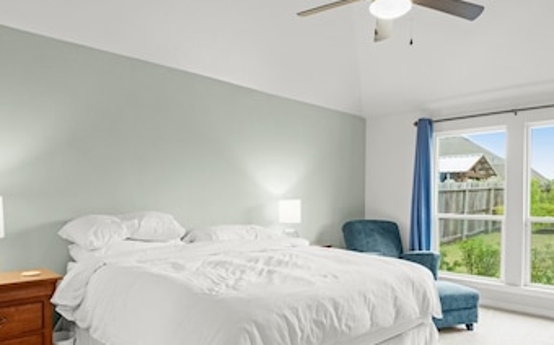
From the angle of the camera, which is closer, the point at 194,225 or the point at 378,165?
the point at 194,225

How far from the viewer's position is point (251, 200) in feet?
15.5

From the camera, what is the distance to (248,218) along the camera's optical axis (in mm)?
4682

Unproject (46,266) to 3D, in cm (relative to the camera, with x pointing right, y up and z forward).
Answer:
(-174, -73, 338)

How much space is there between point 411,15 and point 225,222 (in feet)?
8.89

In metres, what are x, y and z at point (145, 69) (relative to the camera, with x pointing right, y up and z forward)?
(-1.13, 0.88, 4.03)

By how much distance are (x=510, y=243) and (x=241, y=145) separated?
3.17 metres

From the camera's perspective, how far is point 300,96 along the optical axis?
523 cm

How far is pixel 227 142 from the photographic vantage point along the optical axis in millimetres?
4575

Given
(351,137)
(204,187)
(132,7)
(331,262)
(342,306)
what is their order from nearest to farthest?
(342,306)
(331,262)
(132,7)
(204,187)
(351,137)

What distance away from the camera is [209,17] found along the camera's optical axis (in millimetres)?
3986

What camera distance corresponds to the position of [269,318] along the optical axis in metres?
1.98

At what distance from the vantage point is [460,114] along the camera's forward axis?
522cm

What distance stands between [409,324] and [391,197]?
3.07m

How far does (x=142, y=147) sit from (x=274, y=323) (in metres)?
2.47

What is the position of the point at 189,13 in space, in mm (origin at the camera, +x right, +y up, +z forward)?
(-715, 1307, 3887)

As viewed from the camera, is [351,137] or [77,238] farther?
[351,137]

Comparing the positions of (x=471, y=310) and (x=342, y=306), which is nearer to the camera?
(x=342, y=306)

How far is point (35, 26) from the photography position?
3.42 meters

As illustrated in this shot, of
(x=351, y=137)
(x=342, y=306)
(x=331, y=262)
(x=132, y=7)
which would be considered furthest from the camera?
(x=351, y=137)

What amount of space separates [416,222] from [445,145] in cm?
108

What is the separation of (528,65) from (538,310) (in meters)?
2.54

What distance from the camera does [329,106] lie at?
5.62 meters
